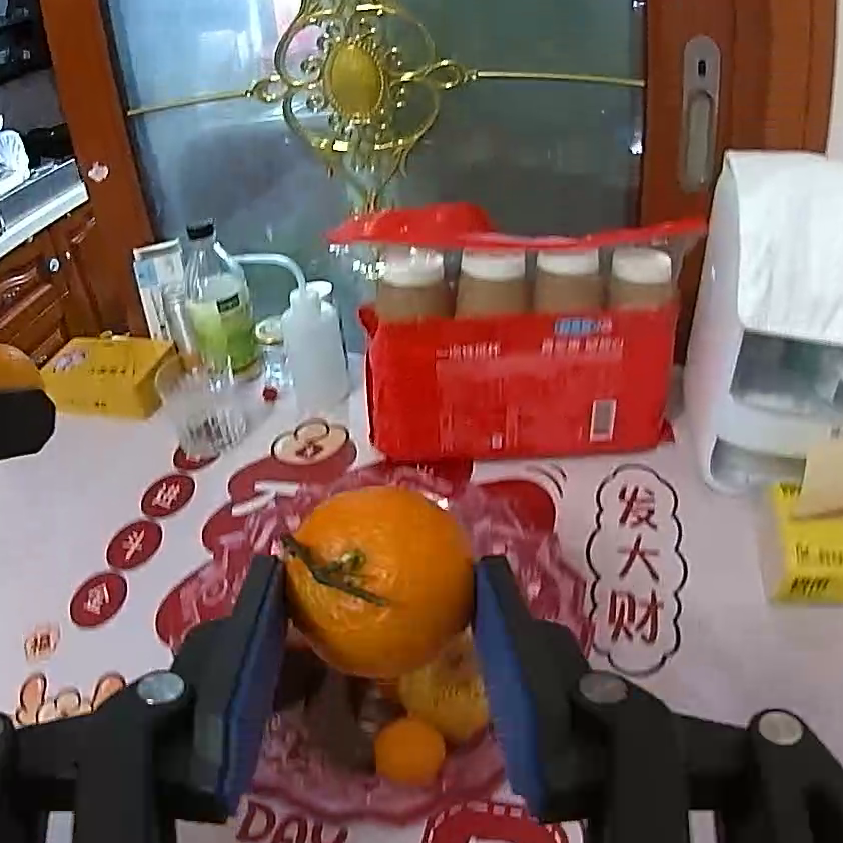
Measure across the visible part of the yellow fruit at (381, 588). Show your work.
True size ≈ 3.8 cm
Edge pixels: (368, 487), (393, 679)
Size in pixels = √((393 - 368)² + (679 - 487)²) = 194 px
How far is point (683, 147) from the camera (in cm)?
50.3
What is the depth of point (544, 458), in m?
0.568
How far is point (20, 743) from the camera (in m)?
0.064
